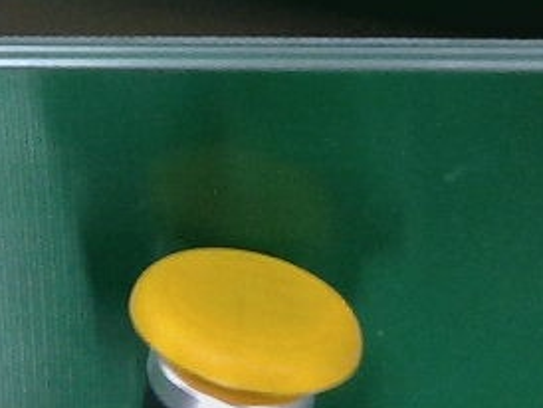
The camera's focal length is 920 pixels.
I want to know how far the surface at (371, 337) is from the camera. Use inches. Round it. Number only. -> 7
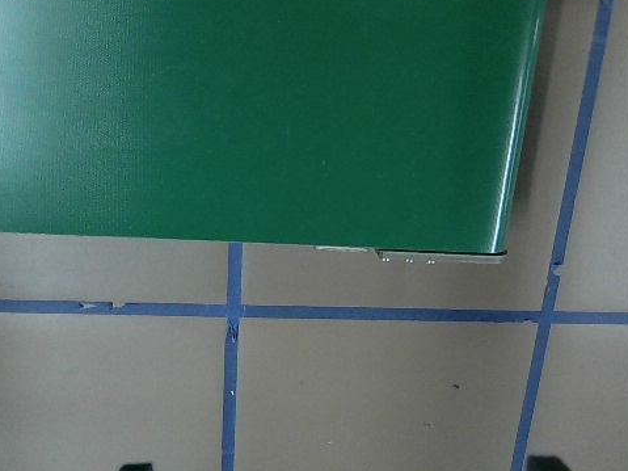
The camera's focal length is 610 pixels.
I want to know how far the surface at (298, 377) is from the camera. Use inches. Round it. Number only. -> 18
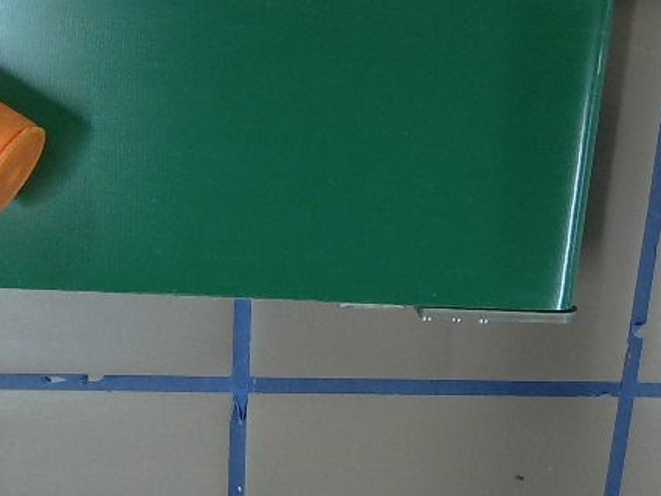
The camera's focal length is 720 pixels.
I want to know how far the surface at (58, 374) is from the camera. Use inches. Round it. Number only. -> 17
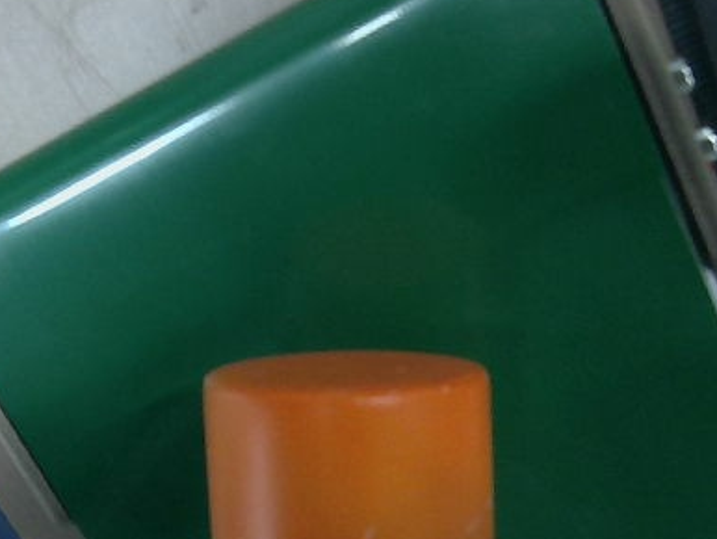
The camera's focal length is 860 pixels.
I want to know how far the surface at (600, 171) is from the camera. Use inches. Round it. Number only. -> 6
